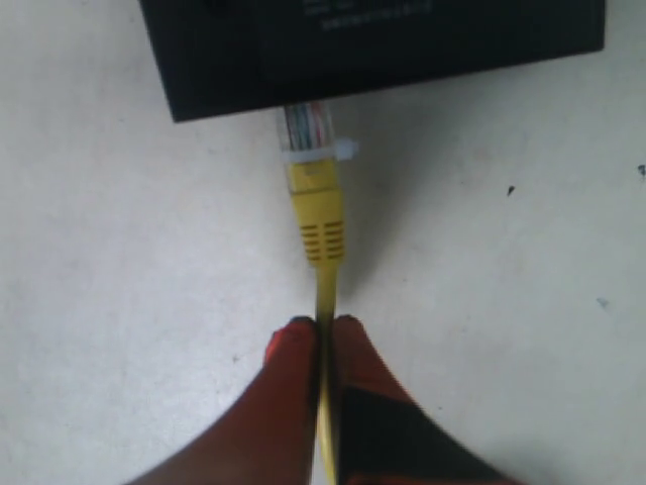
Question: camera to pixel (36, 291) distance pls
Answer: About 13 centimeters.

Question: Is pixel (481, 233) more in the foreground than the box @ (384, 39)?
Answer: No.

Question: How far does the camera sit from pixel (259, 391)?
Answer: About 8 centimeters.

Question: How far away from the viewer does pixel (181, 384) sit?
Answer: About 15 centimeters.

Question: What's the z-distance of pixel (423, 54) from the camera?
Answer: About 9 centimeters.

Question: Say the depth of pixel (535, 182).
Answer: About 12 centimeters.

Question: Along the viewing direction, how far away is pixel (66, 61)?
Answer: About 11 centimeters.

